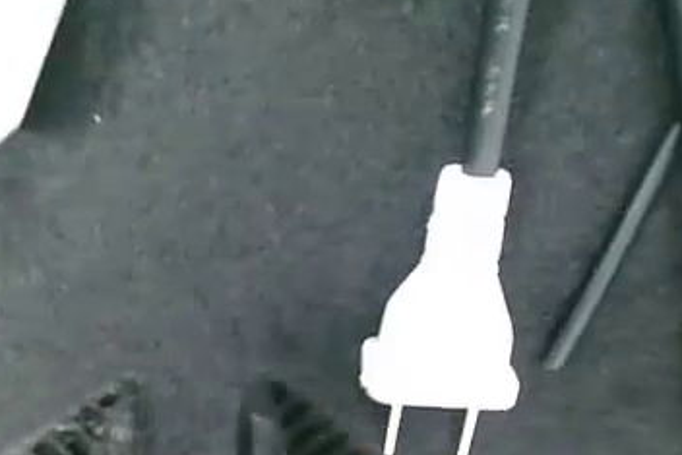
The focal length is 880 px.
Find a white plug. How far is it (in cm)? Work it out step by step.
Pixel: (442, 347)
Endpoints: (384, 313), (508, 313)
Size in pixels = 508 - 384 = 124 px
Real size ≈ 2.0 cm
Distance from the camera = focal length * real size / size in pixels = 880 * 2.0 / 124 = 14.2 cm
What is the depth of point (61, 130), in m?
0.13
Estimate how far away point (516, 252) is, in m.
0.14
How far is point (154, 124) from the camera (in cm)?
13.2
